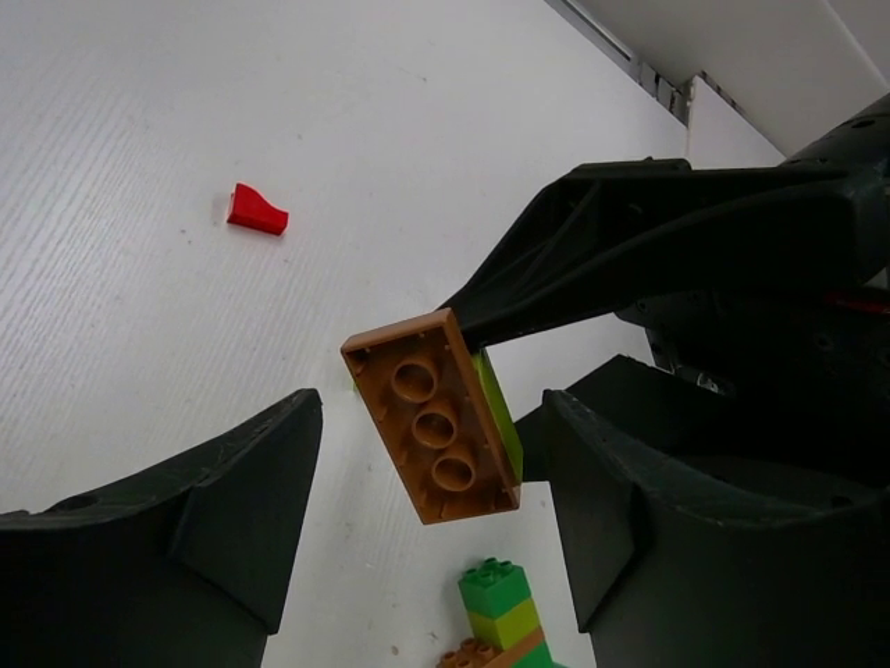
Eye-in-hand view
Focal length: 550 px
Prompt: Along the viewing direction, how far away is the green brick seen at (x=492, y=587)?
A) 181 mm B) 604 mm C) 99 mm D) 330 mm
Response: D

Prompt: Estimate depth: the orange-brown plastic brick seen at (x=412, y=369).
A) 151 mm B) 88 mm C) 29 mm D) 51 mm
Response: A

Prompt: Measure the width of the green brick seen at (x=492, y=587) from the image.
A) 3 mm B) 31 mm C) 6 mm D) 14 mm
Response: B

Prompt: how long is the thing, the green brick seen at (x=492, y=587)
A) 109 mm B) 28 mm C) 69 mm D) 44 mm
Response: D

